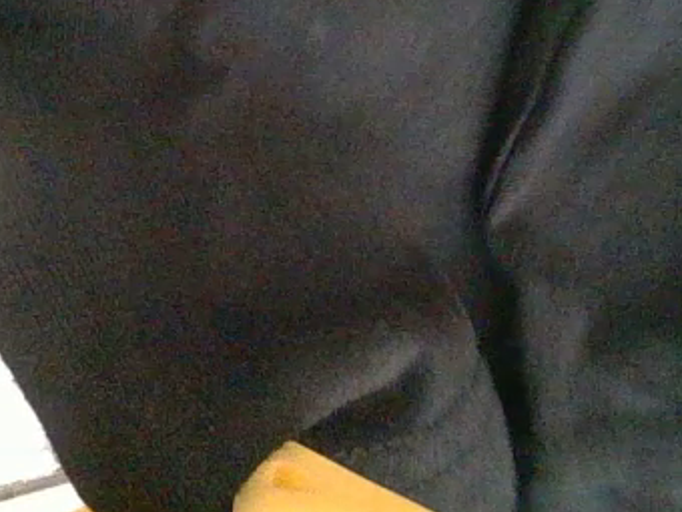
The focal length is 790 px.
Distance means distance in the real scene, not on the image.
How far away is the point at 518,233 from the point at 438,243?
20 millimetres

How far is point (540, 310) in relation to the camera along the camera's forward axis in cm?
18.3

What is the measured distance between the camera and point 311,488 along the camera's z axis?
81 millimetres

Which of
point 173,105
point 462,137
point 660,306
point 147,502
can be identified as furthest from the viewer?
point 660,306

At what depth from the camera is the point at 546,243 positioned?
0.587 ft

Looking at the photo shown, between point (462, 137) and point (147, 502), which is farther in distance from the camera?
point (462, 137)

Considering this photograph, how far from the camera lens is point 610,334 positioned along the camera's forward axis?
0.643 ft

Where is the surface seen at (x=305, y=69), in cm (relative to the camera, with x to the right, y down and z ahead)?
(-0.6, -3.1, 12.9)

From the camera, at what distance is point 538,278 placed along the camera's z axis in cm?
18.0

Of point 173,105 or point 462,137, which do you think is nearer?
point 173,105

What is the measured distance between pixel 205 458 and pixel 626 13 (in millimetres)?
118

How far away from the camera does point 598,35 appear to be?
152 mm

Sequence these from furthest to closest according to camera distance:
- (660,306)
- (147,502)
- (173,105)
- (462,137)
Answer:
(660,306) → (462,137) → (173,105) → (147,502)

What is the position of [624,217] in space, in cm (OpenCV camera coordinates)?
(6.3, -0.9, 18.8)

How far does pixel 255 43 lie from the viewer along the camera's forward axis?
0.397 feet

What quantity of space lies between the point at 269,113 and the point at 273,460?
6.5cm

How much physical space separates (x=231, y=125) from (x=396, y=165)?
36 mm

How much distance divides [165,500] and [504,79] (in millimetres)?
105

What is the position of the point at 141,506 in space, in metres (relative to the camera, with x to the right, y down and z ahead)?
(-0.020, 0.025, 0.079)

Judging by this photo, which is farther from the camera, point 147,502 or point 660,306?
point 660,306

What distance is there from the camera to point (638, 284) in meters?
0.194

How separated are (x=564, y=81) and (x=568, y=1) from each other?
0.052ft

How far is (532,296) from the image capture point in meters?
0.180
